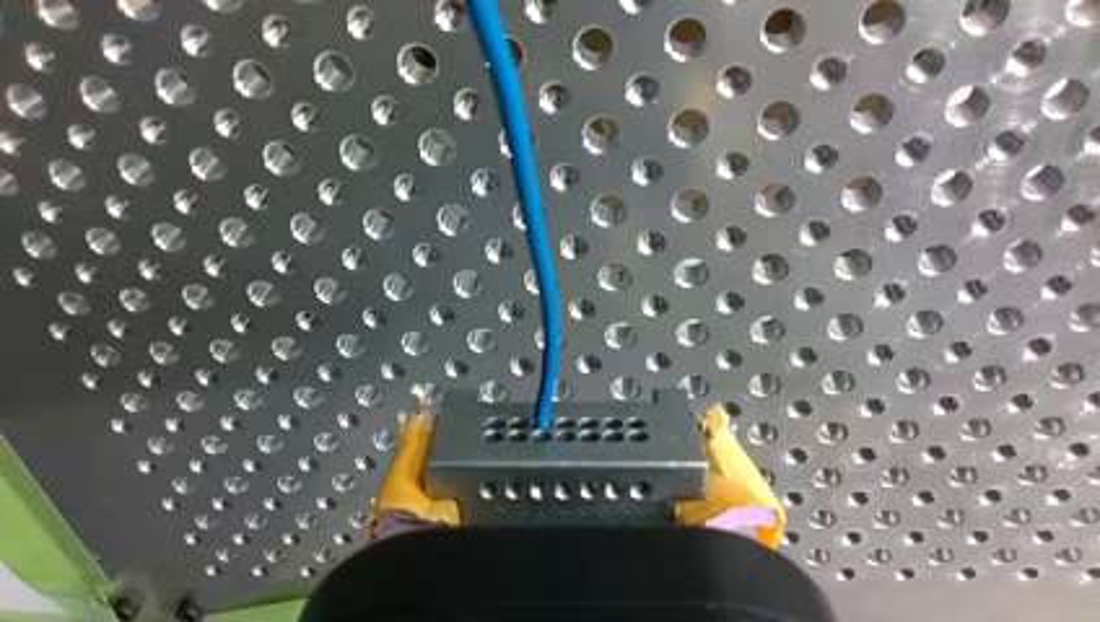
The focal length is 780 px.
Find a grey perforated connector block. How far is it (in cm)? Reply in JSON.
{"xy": [597, 472], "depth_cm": 11.2}
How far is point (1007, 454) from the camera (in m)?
0.24
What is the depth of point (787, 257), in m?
0.20
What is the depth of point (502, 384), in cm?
24.0
